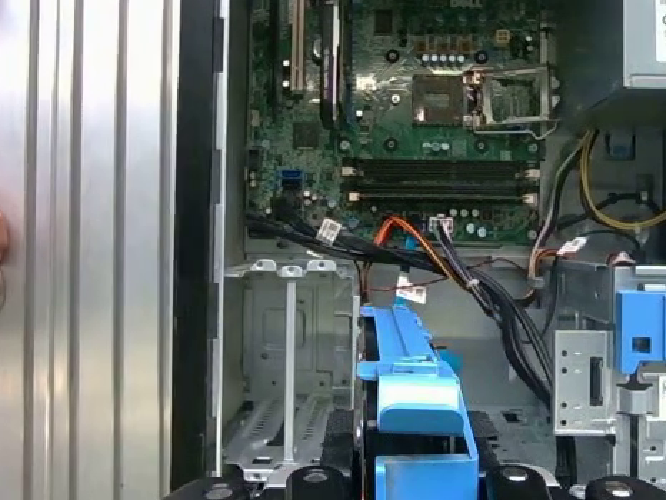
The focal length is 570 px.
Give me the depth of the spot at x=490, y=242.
46.3 cm.
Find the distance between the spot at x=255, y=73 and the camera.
47.2 cm.
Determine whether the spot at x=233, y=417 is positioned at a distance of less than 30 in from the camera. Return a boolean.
True
